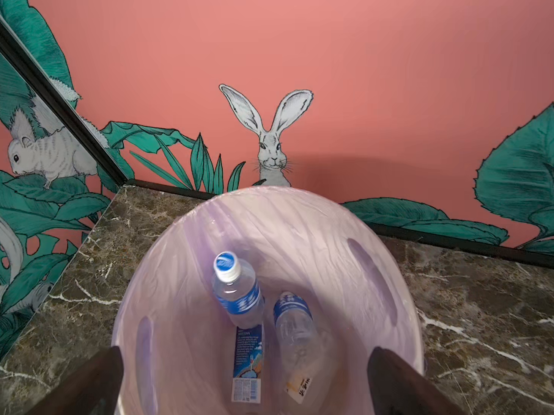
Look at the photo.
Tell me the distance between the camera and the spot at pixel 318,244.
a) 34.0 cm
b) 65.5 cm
a
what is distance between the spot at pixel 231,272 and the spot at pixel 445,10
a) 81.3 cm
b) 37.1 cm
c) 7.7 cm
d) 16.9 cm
b
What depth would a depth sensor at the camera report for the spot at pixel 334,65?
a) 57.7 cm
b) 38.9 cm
b
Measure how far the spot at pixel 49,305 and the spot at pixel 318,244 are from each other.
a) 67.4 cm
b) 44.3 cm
a
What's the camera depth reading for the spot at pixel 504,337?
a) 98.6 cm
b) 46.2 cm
b
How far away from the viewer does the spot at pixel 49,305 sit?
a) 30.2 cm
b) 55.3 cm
b
